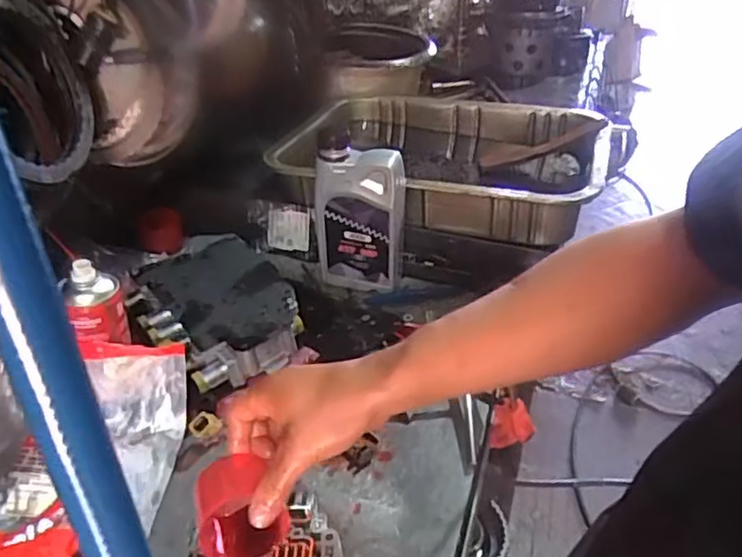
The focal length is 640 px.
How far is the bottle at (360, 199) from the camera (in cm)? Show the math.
Endpoints: (345, 129), (337, 286)
Real span ≈ 20.6 cm
Span in the image = sqrt((345 - 337)^2 + (286 - 129)^2) = 157 px
Distance from the camera = focal length * real span / span in the image = 640 * 20.6 / 157 = 84.0 cm
